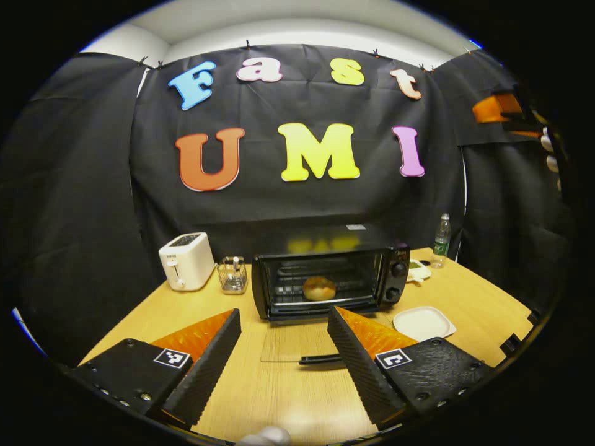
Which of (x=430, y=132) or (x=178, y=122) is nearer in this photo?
(x=178, y=122)

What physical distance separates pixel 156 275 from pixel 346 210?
94.3 cm

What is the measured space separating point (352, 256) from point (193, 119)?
85.7cm

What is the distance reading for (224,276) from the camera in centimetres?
54.5

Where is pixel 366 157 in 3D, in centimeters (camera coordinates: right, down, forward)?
(30.3, -32.3, 78.2)

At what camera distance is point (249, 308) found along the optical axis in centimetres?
44.8

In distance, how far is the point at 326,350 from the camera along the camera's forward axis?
300 millimetres

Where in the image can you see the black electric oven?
[328,279]

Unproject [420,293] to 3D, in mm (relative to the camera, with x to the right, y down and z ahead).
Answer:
(342, 216, 435)

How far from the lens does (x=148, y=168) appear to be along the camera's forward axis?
646 millimetres

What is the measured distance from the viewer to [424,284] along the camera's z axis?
476 mm

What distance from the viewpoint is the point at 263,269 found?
1.211ft

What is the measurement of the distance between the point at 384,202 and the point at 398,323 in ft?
1.968

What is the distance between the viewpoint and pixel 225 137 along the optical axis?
69.6 cm

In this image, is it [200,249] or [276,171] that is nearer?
[200,249]

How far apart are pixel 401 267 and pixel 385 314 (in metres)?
0.143

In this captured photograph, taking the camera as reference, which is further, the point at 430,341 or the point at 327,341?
the point at 327,341

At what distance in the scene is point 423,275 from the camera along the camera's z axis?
0.502m
